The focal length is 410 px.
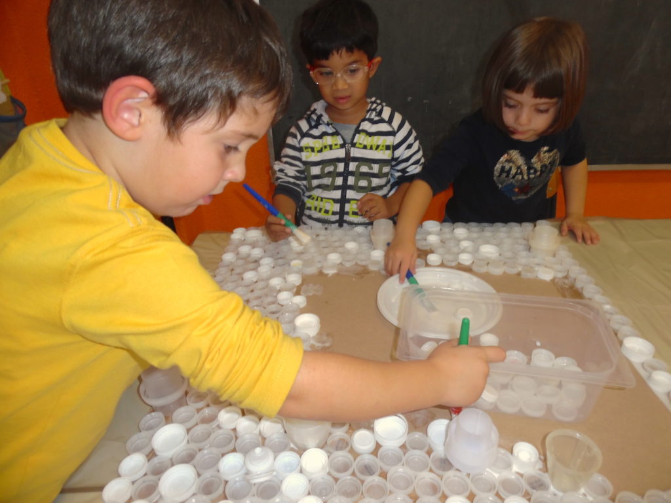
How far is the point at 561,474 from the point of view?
0.48 m

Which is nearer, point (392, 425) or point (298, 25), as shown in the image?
point (392, 425)

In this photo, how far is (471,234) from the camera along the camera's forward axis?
101cm

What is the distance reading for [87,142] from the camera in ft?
1.64

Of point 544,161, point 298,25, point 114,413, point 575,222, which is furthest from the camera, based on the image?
point 298,25

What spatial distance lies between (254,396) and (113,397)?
28 centimetres

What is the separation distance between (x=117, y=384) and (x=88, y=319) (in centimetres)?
21

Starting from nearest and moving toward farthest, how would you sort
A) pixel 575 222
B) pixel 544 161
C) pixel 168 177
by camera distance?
pixel 168 177 → pixel 575 222 → pixel 544 161

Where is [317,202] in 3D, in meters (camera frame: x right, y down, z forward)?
(-0.06, -0.16, 1.39)

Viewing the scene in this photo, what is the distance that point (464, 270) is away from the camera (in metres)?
0.89

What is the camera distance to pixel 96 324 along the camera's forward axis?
1.41 ft

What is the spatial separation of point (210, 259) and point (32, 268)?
54 centimetres

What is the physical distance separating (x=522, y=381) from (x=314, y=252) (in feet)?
1.74

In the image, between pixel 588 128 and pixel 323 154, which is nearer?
pixel 323 154

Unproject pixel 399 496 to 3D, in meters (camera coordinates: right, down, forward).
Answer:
(0.07, 0.28, 0.48)

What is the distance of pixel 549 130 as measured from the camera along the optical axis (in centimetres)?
116

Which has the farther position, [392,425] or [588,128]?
[588,128]

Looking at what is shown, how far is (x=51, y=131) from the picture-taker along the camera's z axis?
490mm

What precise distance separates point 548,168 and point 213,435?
3.93ft

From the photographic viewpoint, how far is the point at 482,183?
1.33 metres

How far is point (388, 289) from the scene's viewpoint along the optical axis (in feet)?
2.69

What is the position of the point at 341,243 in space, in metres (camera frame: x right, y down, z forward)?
(0.02, -0.02, 1.00)

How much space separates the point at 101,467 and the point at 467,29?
5.56 ft
